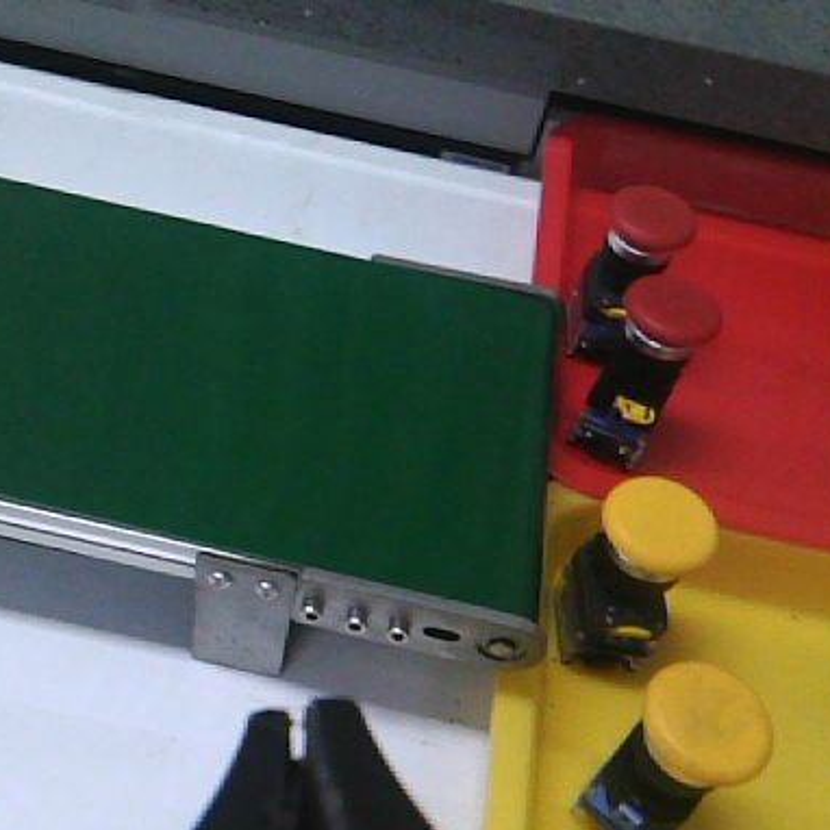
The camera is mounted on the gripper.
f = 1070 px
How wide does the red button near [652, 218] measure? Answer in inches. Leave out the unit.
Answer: 1.3
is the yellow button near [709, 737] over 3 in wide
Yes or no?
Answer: no
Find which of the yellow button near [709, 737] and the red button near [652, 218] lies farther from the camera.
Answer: red button
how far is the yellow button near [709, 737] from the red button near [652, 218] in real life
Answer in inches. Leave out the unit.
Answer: 9.1
